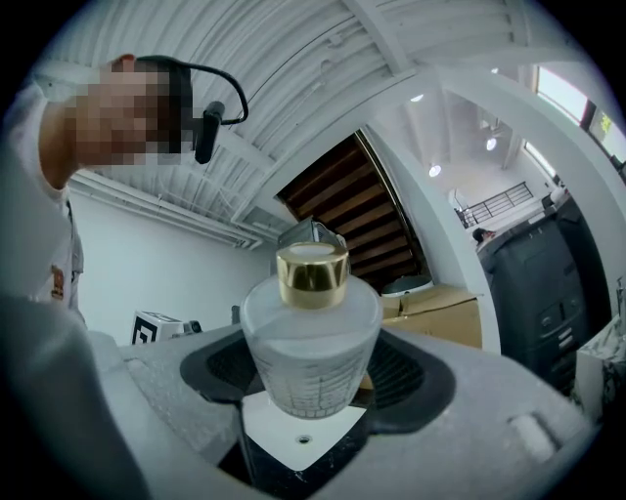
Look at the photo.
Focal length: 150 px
(1) At what distance from the camera does pixel column 218, row 275 appear in feet?
Solution: 7.0
(2) Checking: how far is pixel column 402, row 149 from my camera right now in feet?
Solution: 2.7
(3) Find the distance between pixel column 430, row 187 and the camera. Answer in feet.
Solution: 2.1
(4) Compared with pixel column 282, row 209, is pixel column 329, row 329 closer to the camera? (yes/no)
Solution: Yes
(5) Depth reading at pixel column 370, row 247 in feet?
Solution: 7.4
(6) Tell me the distance between pixel column 430, row 187 and pixel column 282, row 209. Answer in feet.
Solution: 6.2
